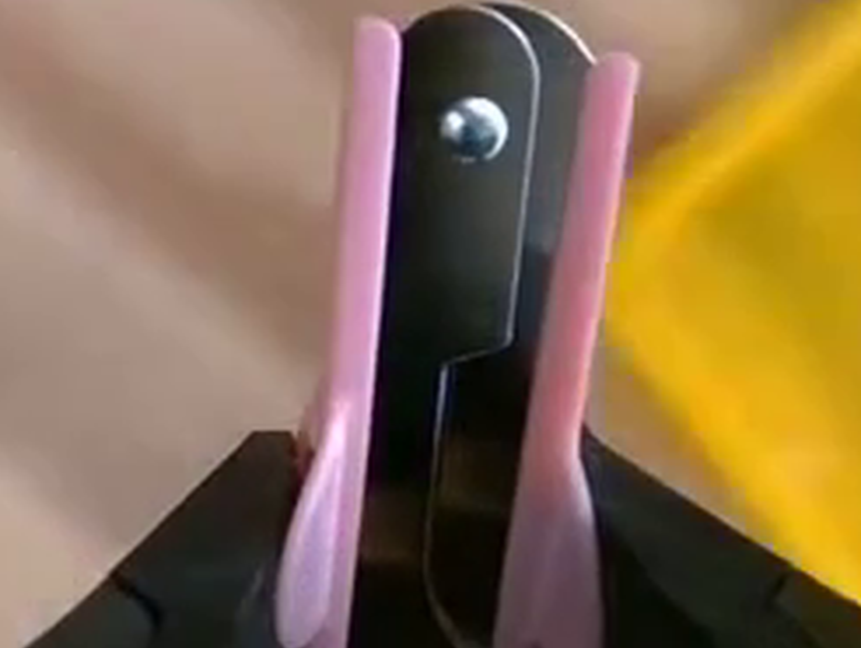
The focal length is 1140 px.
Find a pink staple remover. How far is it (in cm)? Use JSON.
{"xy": [442, 562], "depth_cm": 9.6}
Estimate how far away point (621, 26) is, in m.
0.201
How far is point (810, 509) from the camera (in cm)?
21.5
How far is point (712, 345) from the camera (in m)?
0.207
